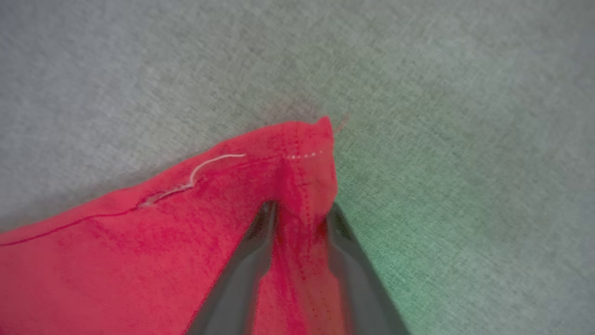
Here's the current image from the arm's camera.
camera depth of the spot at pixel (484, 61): 3 inches.
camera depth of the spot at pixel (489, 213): 4 inches.
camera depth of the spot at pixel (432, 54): 3 inches.
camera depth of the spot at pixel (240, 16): 3 inches.
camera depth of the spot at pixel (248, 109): 3 inches.
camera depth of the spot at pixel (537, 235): 4 inches.
